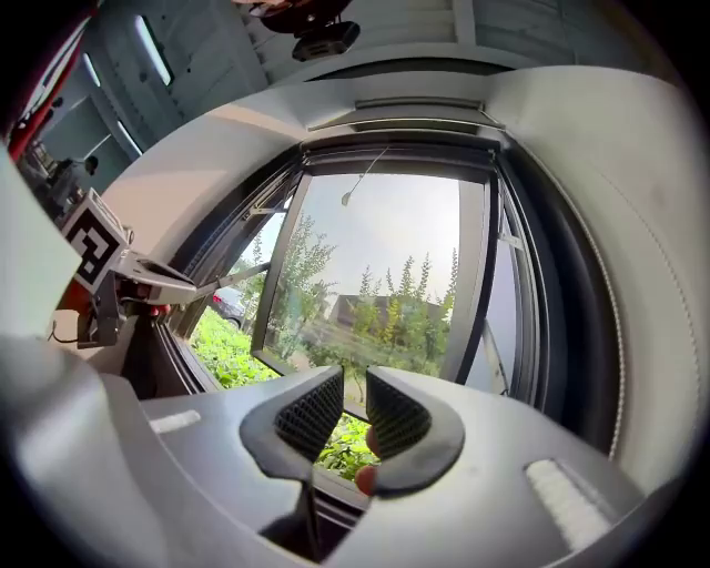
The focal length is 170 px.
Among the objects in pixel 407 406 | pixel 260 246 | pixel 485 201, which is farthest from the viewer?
pixel 260 246

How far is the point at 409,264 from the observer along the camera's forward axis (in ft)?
1.54

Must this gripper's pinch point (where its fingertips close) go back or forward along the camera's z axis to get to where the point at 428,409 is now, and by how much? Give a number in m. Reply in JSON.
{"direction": "back", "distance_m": 0.054}

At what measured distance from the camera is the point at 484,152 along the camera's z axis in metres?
0.34

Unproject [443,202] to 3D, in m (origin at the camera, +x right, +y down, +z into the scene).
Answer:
(0.272, -0.248, 0.452)

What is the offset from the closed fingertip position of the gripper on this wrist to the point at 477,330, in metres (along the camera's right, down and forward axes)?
(0.296, 0.055, 0.230)

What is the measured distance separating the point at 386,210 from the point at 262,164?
45.0cm

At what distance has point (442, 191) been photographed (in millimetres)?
454

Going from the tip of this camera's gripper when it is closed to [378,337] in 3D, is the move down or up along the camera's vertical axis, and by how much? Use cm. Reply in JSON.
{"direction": "down", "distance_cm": 10.4}

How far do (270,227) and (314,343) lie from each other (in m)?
0.44

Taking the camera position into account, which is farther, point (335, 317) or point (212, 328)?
point (212, 328)

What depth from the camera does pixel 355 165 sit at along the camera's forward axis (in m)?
0.54

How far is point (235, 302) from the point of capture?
3239 millimetres

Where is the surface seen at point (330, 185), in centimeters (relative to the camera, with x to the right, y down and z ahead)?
(-9.1, -37.6, 59.2)

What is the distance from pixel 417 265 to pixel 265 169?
0.59 m

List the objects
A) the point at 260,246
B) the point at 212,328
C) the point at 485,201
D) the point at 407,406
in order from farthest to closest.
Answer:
the point at 212,328 → the point at 260,246 → the point at 485,201 → the point at 407,406

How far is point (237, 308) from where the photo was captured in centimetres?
331.0

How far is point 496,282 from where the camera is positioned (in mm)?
325

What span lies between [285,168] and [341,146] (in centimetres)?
21.1

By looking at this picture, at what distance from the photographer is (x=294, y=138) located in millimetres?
529

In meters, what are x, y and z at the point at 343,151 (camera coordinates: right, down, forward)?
(-0.037, -0.468, 0.508)

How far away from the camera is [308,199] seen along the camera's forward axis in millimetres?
615

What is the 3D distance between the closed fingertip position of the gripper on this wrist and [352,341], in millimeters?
412

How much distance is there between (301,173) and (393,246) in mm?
478

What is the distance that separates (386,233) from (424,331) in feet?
1.00

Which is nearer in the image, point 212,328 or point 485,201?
point 485,201

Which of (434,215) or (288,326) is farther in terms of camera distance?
(288,326)
